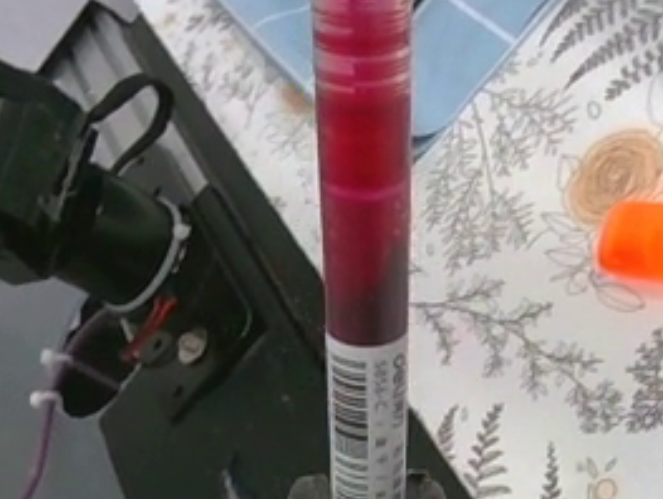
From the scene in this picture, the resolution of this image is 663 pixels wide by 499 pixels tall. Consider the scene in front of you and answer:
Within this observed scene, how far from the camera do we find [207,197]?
55.0cm

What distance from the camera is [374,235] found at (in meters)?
0.11

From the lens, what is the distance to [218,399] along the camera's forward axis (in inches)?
18.34

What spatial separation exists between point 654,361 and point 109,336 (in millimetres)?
334

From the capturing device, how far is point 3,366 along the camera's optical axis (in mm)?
638

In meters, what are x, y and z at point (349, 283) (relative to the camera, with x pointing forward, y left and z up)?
(0.111, -0.002, -0.004)

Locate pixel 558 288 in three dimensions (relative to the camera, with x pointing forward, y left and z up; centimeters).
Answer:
(35.3, -8.1, -1.4)

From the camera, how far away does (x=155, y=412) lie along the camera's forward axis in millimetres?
494

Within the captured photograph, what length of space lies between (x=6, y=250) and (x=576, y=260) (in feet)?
0.84

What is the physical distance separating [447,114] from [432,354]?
0.373ft

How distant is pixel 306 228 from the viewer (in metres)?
0.47

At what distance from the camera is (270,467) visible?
41.9cm

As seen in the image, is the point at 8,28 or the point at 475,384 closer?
the point at 475,384

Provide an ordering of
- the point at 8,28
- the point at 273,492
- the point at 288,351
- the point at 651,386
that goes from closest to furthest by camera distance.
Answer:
the point at 651,386
the point at 273,492
the point at 288,351
the point at 8,28

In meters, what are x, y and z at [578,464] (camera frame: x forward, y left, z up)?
(0.313, -0.080, -0.070)

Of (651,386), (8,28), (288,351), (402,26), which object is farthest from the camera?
(8,28)

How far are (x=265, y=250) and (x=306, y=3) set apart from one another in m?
0.14

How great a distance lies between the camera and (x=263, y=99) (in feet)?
1.82

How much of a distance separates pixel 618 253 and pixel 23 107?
0.890ft

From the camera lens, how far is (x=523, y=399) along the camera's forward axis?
341mm

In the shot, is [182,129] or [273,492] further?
[182,129]

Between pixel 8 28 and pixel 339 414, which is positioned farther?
pixel 8 28
